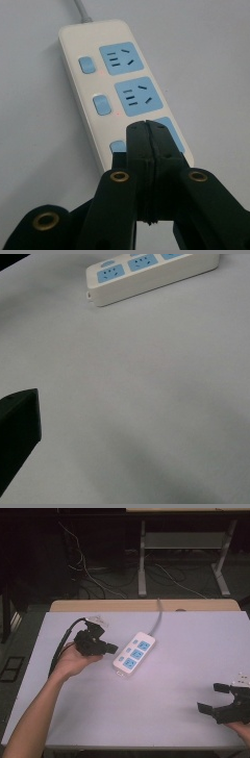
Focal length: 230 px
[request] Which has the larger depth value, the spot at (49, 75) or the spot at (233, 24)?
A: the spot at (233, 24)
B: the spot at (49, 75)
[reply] A
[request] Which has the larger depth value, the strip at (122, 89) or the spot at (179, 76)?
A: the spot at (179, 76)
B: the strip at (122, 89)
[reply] A
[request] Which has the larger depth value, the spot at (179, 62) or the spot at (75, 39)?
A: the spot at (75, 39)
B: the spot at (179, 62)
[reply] B
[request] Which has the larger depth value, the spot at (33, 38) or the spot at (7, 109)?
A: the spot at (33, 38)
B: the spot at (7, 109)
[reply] A
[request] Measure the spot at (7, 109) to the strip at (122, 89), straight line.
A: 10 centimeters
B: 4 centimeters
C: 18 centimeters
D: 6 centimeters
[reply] A
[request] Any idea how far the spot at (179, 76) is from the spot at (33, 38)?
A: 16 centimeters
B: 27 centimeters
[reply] A
